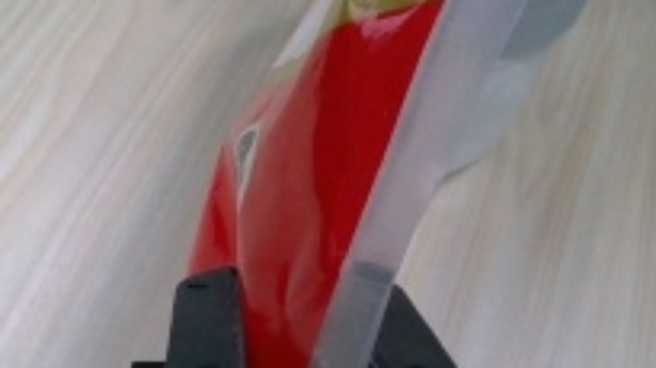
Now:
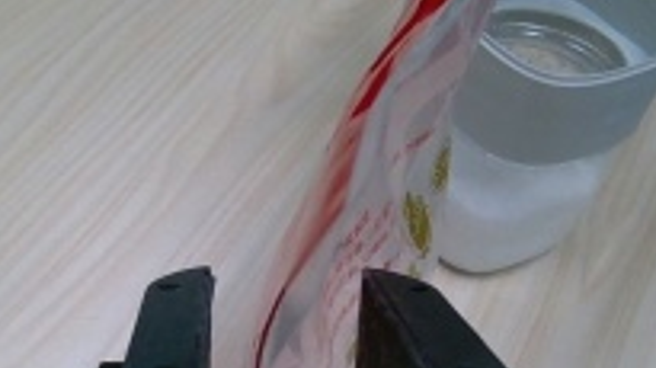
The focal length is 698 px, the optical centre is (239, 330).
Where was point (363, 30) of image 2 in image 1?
out of view
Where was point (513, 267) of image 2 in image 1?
[447, 176]
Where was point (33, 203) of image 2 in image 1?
out of view
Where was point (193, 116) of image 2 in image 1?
[83, 21]
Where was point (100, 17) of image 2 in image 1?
out of view
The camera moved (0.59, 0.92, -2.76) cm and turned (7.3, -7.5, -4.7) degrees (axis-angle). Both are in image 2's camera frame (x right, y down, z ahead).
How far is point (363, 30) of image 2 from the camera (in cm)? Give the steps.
Same point in image 1: out of view, so can't triangulate
Depth ≈ 40.7 cm
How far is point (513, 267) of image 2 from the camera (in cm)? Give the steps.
Same point in image 1: (447, 176)
Lens distortion: small
With the camera's turn undone = (447, 176) rotated by (-7.3, 7.5, 4.7) degrees = (555, 284)
Shift in x = 555 − 513 = 42 px
Pixels from centre = 555 − 239 = 316 px
Depth = (focal length × move right − pixels from centre × move ahead) ÷ shift = (698 × 0.59 − 316 × (-2.76)) ÷ 42 = (411.82 − (-872.16)) ÷ 42 = 1283.98 ÷ 42 = 30.6 cm
